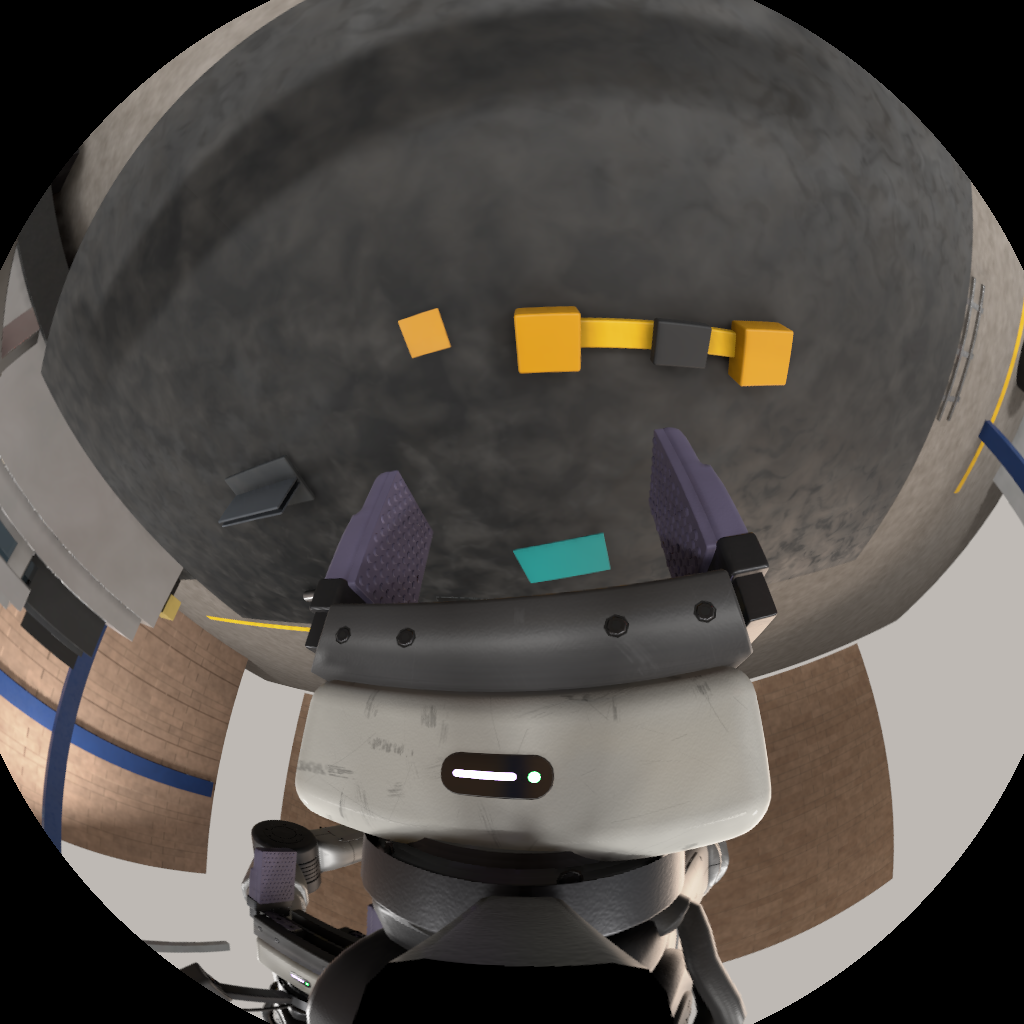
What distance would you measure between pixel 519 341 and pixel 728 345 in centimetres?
14.9

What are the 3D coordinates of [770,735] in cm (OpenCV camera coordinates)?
(452.3, 391.1, 382.8)

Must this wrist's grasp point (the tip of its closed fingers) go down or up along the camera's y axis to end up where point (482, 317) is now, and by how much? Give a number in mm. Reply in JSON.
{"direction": "up", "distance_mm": 118}

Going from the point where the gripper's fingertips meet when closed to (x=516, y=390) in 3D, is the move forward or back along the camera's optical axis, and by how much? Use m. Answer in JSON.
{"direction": "forward", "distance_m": 0.107}

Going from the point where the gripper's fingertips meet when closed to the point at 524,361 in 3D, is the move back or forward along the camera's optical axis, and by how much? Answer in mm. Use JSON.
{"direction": "forward", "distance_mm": 69}

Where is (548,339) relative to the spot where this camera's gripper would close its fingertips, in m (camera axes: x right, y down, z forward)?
(0.016, -0.095, 0.058)

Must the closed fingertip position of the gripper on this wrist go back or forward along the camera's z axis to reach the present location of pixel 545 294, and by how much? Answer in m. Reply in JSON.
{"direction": "forward", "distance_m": 0.055}

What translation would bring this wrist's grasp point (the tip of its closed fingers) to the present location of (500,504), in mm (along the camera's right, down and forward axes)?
(-18, 3, 192)

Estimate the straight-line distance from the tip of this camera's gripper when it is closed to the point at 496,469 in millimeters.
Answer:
165

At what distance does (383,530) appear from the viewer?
0.110 meters

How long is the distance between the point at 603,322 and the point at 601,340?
0.013 metres

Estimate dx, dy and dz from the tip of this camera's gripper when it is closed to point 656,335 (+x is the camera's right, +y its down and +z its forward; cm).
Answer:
(8.5, -10.2, 5.3)

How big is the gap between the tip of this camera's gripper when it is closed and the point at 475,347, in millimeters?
136

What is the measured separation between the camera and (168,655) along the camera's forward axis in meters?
3.156

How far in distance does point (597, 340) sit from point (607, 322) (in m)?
0.014

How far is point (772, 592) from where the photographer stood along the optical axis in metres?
2.214

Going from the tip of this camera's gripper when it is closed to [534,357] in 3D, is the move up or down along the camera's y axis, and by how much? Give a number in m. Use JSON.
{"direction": "up", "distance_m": 0.086}

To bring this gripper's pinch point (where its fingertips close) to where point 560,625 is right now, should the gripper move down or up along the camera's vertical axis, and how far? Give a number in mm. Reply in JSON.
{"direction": "down", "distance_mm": 32}

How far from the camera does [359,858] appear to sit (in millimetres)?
296

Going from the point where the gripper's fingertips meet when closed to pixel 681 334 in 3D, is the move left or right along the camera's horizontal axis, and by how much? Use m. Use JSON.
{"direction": "right", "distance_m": 0.102}
